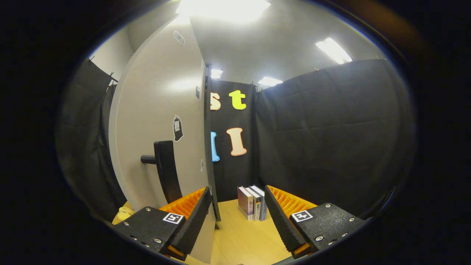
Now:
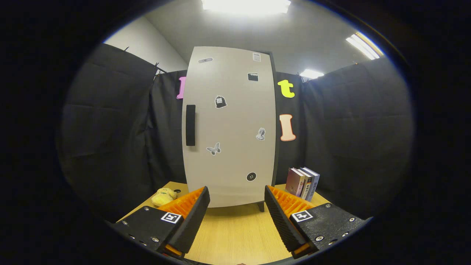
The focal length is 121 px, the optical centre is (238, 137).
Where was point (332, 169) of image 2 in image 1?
[289, 181]
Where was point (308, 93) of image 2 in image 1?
[260, 103]
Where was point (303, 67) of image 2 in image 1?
[260, 75]
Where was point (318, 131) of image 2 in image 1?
[271, 144]
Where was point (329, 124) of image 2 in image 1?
[284, 137]
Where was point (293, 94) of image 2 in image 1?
[244, 105]
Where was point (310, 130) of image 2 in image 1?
[262, 142]
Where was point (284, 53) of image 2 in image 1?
[241, 61]
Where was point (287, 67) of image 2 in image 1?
[242, 75]
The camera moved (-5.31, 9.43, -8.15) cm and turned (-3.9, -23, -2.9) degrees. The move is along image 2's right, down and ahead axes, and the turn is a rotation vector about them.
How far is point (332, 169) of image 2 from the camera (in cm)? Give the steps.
In image 1: (289, 181)
Lens distortion: too large to triangulate
Depth ≈ 77.0 cm
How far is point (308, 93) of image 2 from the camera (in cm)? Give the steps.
In image 1: (260, 103)
Lens distortion: too large to triangulate
Depth ≈ 108.5 cm
